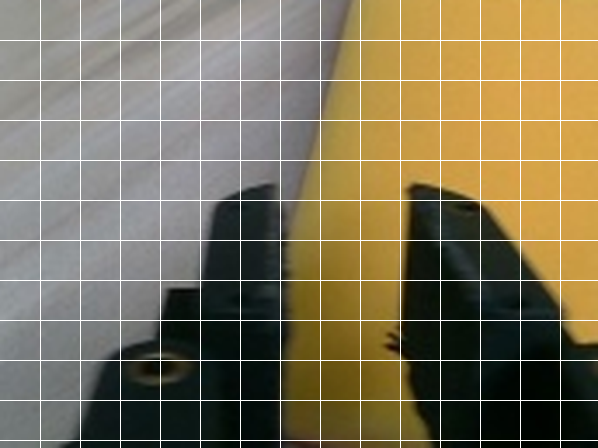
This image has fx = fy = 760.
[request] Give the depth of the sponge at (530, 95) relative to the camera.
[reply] 15cm
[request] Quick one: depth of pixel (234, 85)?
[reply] 17cm
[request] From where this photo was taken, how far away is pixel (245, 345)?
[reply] 7cm
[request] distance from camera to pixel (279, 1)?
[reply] 18cm
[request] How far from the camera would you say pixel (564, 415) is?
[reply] 7cm
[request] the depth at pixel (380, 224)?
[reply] 12cm
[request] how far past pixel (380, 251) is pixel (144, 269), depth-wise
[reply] 4cm
